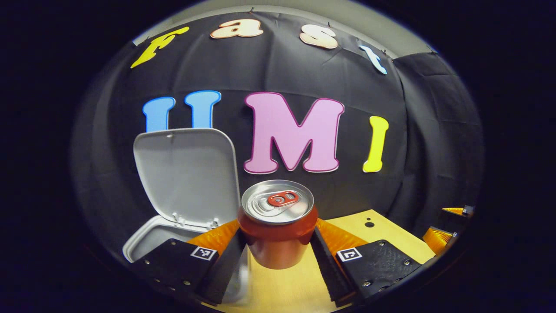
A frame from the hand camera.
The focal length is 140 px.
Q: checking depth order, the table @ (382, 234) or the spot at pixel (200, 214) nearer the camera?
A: The spot at pixel (200, 214)
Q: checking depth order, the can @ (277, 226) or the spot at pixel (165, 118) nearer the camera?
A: The can @ (277, 226)
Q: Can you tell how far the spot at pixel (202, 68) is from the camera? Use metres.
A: 0.330 metres
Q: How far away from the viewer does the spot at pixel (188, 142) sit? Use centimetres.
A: 16.5 centimetres
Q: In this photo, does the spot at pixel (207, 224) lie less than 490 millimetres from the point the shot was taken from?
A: Yes
